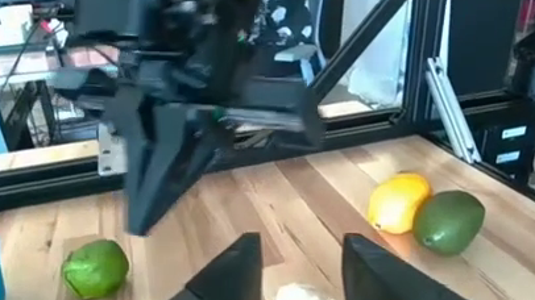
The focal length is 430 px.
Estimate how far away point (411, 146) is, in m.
0.593
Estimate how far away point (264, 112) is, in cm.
23.5
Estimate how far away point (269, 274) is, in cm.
37.2
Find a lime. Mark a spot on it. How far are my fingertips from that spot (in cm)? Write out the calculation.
Where the fingertips would meet: pixel (307, 255), depth ≈ 11.0 cm
Lime: pixel (96, 267), depth ≈ 34.2 cm
Ahead = object depth - fingertip depth = 34.2 - 11.0 = 23.2 cm
Right of the fingertips ≈ -14.7 cm
Down from the fingertips ≈ 5.1 cm
Straight-line distance = √(ahead² + right² + down²) = √(23.2² + (-14.7)² + 5.1²) = 27.9 cm
